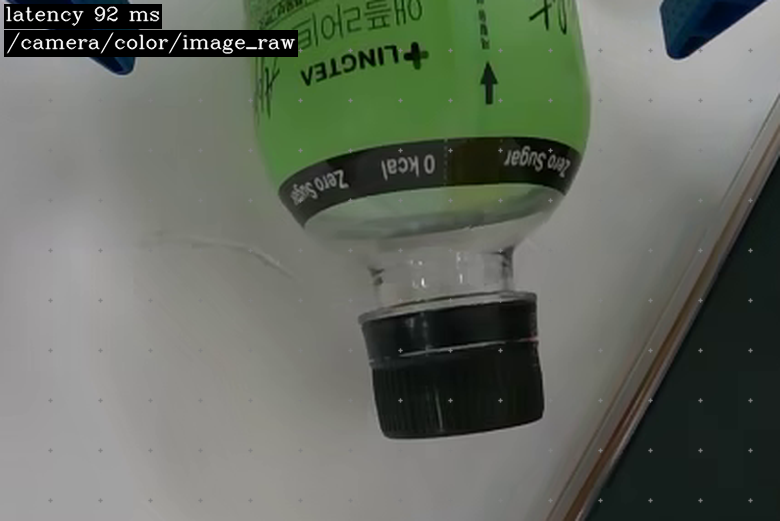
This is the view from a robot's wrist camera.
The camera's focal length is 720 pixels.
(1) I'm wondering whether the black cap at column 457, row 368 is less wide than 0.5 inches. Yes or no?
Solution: No
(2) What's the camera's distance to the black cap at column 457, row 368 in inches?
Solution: 4.6 inches
